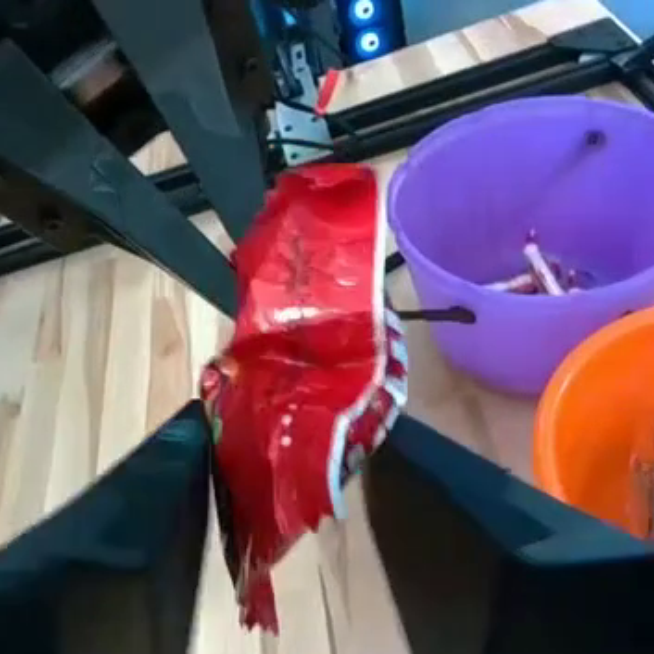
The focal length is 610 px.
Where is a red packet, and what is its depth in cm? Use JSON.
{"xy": [304, 382], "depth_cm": 8.8}
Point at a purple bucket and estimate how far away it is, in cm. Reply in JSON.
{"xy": [575, 169], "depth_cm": 41.6}
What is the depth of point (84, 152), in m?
0.122
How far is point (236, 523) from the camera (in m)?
0.091
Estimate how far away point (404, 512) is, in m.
0.084
